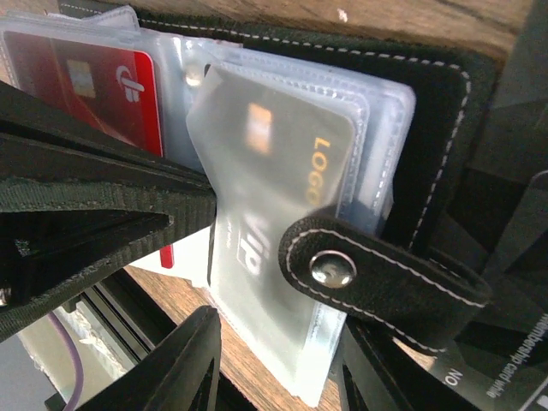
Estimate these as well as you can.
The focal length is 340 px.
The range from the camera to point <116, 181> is 3.5in.
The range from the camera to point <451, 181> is 2.7in.
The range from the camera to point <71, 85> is 4.3in.
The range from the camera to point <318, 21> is 3.0in.
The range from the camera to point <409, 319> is 2.8in.
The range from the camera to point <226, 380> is 7.1in.
